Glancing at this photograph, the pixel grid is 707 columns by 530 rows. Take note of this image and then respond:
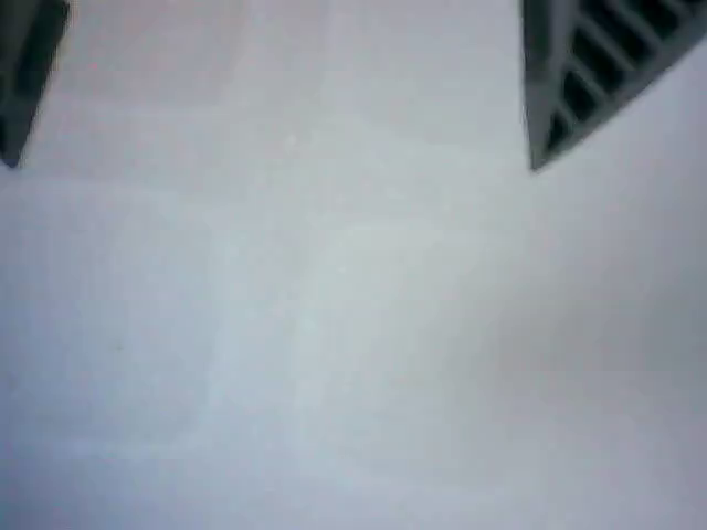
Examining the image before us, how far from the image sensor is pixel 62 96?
9.38 inches

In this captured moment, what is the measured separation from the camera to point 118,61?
0.239 metres

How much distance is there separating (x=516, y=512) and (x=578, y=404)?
2.12 inches

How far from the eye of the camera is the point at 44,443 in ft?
0.744

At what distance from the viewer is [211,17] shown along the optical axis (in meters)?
0.239

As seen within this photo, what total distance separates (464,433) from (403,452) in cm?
2.8

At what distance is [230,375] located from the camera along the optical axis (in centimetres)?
22.6

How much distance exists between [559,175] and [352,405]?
5.50 inches

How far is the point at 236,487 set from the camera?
222mm

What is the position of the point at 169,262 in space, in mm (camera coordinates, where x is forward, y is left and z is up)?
(231, 85, 1)

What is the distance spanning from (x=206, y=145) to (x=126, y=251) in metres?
0.062

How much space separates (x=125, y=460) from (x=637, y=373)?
23.0 centimetres

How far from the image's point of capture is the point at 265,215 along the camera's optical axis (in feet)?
0.758

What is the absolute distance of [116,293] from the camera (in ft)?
0.757

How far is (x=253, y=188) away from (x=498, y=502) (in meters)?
0.177

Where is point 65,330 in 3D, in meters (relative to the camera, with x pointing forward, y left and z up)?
(0.230, 0.132, -0.030)

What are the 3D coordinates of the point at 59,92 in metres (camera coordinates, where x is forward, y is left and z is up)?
(0.239, 0.140, 0.083)

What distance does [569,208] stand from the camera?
226 millimetres
